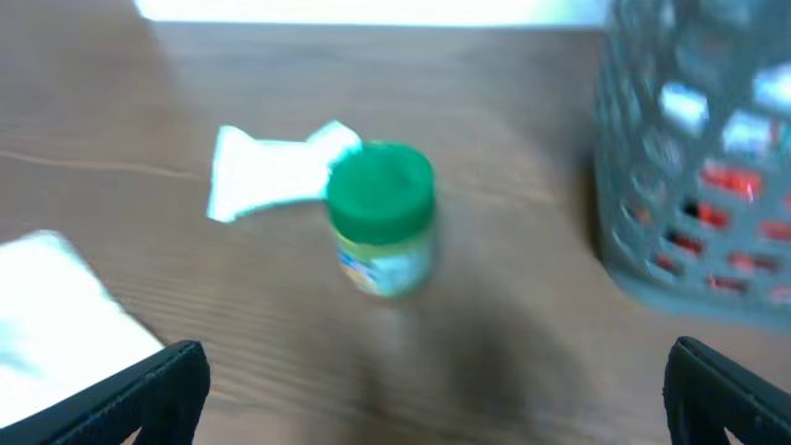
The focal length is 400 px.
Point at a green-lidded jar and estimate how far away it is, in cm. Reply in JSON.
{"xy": [380, 187], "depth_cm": 23.3}
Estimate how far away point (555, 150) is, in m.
0.373
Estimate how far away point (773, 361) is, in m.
0.233
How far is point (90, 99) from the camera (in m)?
0.480
